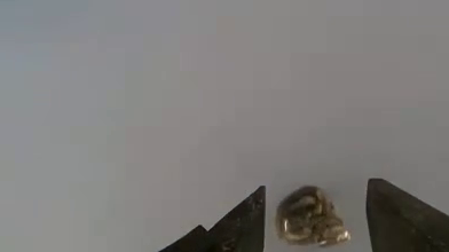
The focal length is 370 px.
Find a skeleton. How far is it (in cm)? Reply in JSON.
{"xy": [308, 220], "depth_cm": 13.4}
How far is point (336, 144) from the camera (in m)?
0.137
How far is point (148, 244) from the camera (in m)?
0.143
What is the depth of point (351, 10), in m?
0.143
